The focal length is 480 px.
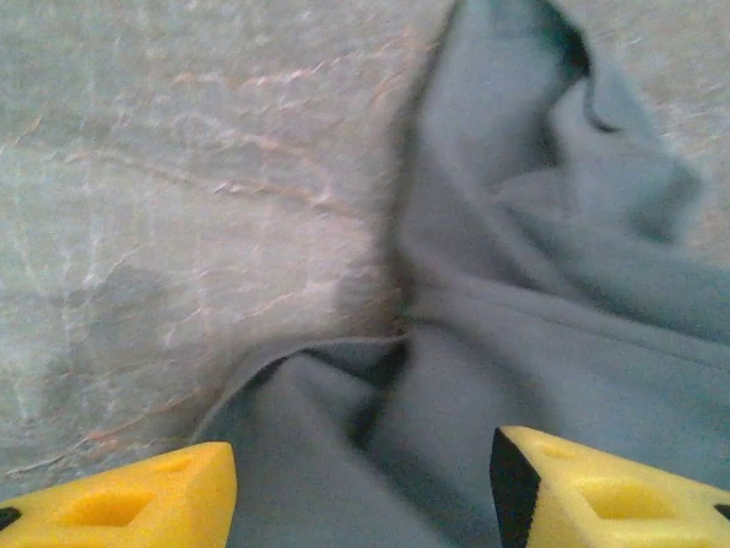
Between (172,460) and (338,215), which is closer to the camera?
(172,460)

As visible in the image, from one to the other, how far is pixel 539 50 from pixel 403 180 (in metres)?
0.115

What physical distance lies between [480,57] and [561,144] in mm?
61

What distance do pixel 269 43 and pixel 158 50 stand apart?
4.4 cm

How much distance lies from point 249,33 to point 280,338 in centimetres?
12.4

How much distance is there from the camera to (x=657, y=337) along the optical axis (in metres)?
0.173

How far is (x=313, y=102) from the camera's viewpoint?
20.4 cm

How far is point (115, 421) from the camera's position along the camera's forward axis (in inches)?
6.56

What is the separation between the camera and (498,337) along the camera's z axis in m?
0.179

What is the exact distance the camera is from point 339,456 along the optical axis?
167 millimetres

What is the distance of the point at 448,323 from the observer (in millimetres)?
187

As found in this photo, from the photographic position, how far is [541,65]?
0.856ft

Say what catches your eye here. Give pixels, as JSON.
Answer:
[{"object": "t-shirt", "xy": [546, 298]}]

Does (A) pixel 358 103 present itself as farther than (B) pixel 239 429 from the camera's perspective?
Yes

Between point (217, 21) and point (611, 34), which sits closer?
point (217, 21)

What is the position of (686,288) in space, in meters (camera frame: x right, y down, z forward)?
(0.125, 0.006, 0.188)

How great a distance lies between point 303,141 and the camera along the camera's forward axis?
202 mm

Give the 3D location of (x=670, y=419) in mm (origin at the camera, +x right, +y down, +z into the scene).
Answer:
(105, 50, 167)
